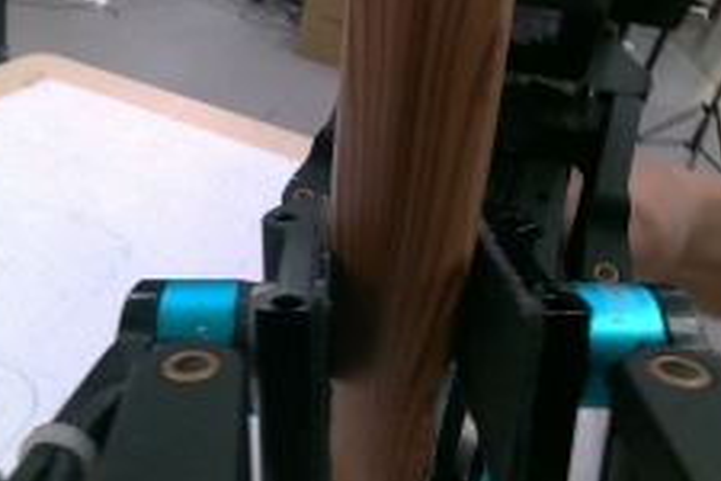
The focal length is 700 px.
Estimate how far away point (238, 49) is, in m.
2.945
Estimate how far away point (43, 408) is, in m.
0.320
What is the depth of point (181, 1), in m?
3.358
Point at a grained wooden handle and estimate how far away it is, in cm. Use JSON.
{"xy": [430, 8], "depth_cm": 7.4}
